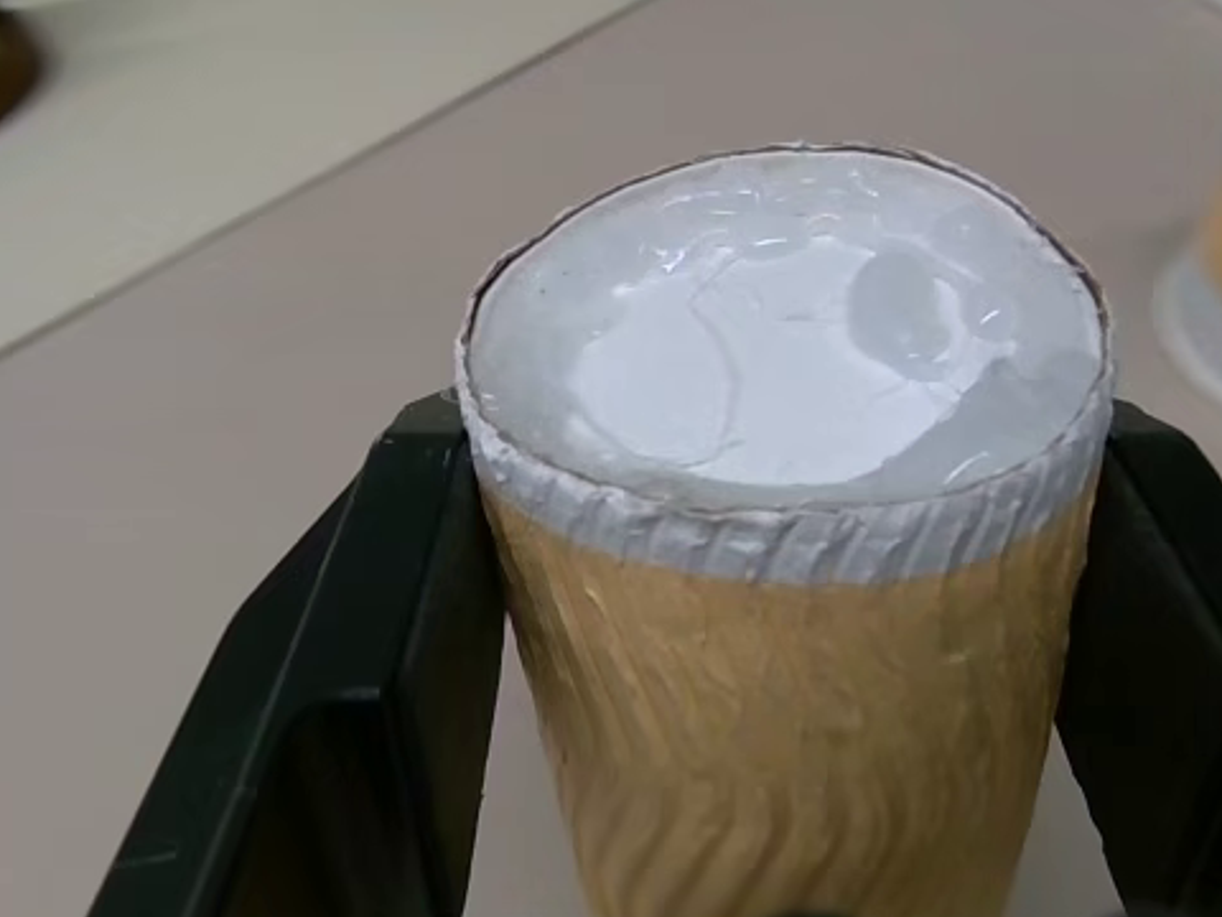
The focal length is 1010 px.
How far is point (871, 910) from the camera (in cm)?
7.4
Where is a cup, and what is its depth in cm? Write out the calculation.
Location: (785, 390)
Endpoints: (500, 548), (1083, 540)
Size in pixels = sqrt((1083 - 500)**2 + (548 - 540)**2) = 583 px
Physical size ~ 4.2 cm
Distance from the camera = focal length * physical size / size in pixels = 1010 * 4.2 / 583 = 7.3 cm
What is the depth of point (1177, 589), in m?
0.065
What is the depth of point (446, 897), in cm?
6.6
